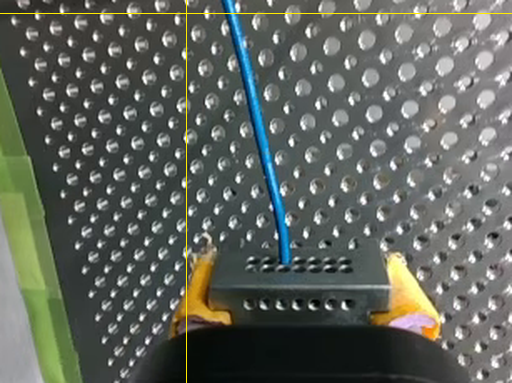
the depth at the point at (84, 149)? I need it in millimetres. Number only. 365
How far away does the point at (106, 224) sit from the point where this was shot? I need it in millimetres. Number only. 375
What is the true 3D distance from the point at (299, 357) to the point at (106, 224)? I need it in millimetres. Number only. 320
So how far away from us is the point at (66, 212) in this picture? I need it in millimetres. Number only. 385
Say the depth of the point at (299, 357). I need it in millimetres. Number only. 77
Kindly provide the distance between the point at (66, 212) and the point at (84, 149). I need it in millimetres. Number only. 54
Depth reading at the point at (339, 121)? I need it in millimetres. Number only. 297
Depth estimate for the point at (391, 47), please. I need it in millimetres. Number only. 275
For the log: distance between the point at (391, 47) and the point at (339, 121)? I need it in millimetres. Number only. 50
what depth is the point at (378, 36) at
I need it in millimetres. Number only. 276
